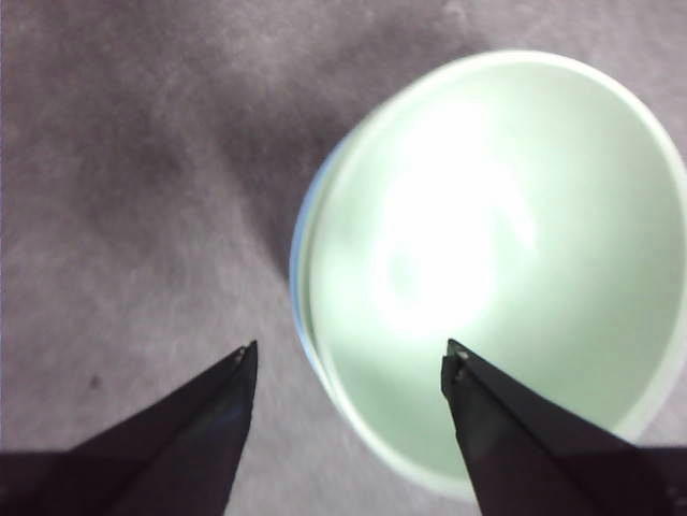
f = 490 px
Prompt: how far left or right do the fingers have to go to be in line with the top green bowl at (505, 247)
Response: 7.4 centimetres to the right.

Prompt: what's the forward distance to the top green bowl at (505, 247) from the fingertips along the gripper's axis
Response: Around 10.8 centimetres.

